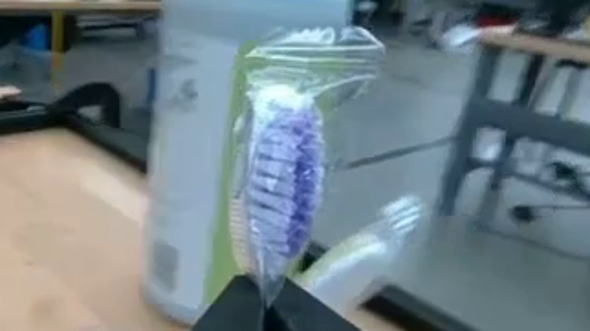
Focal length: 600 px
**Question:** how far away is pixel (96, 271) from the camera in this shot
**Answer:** 1.3ft

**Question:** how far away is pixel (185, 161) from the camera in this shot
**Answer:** 1.1ft

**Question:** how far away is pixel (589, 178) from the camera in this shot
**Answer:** 9.5ft

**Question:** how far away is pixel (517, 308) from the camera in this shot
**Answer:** 7.3ft

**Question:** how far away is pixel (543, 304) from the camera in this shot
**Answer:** 7.5ft

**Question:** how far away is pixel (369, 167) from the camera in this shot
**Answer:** 11.0ft

